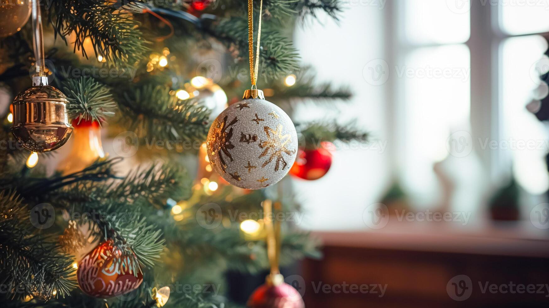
Question: What's the length of the vector from the red bauble at pixel 108,272 to the silver glitter bauble at pixel 252,144?
Answer: 18.7 centimeters.

Question: Edge to edge, how wide is the red bauble at pixel 108,272?
Answer: 6.3 centimeters.

Question: Jaw opening for the silver glitter bauble at pixel 252,144?
Answer: 8.2 centimeters.

Question: What's the minimum gripper opening that fits around the amber bell ornament at pixel 41,117?
Answer: 6.7 centimeters.

Question: Along the viewing direction, how far away is the silver glitter bauble at pixel 252,144?
Answer: 47.4 centimeters.

Question: How far is the amber bell ornament at pixel 41,117 from where the picture was taken?
Answer: 46.2 centimeters.

